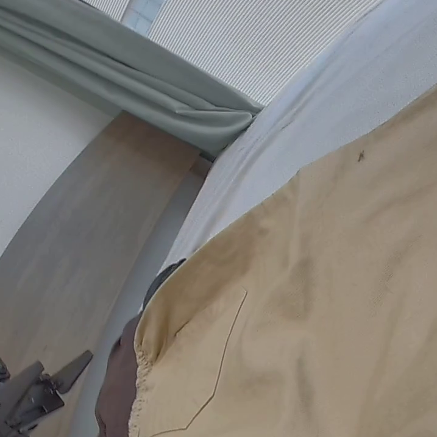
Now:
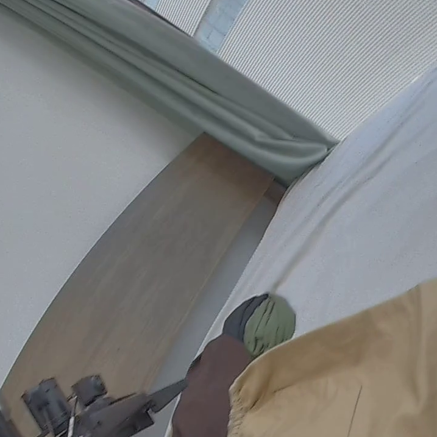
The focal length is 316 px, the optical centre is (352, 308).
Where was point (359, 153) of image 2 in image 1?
[280, 107]
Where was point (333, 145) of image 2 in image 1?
[258, 111]
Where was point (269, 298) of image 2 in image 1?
[184, 262]
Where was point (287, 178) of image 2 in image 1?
[213, 150]
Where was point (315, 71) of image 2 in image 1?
[235, 35]
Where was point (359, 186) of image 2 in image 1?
[276, 134]
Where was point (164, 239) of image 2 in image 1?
[84, 225]
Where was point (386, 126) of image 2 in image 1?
[307, 77]
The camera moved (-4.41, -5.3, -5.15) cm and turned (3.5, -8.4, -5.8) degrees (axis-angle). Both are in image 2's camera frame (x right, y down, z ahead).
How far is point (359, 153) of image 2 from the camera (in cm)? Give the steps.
Match in image 1: (280, 107)
Lens distortion: too large to triangulate
Estimated depth ≈ 80.0 cm
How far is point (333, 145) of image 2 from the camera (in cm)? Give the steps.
Match in image 1: (258, 111)
Lens distortion: too large to triangulate
Estimated depth ≈ 119.3 cm
